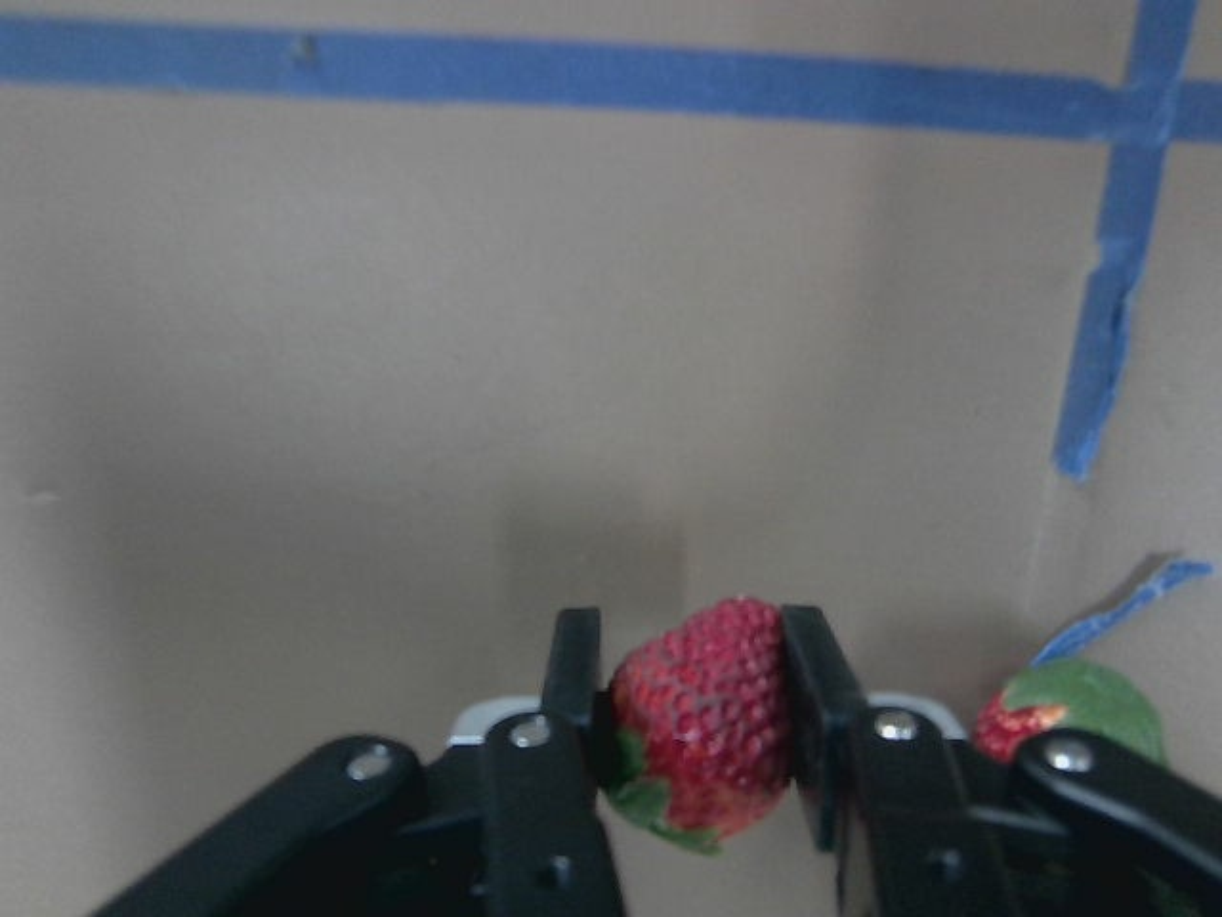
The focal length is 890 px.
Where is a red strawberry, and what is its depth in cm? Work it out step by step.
Location: (697, 696)
Opposite edges: (698, 612), (698, 851)
Apparent size = 851 - 612 = 239 px
Physical size: about 3.7 cm
Distance from the camera = focal length * physical size / apparent size = 890 * 3.7 / 239 = 13.8 cm
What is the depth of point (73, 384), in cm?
15.2
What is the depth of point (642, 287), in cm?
15.1
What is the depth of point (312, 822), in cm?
9.6
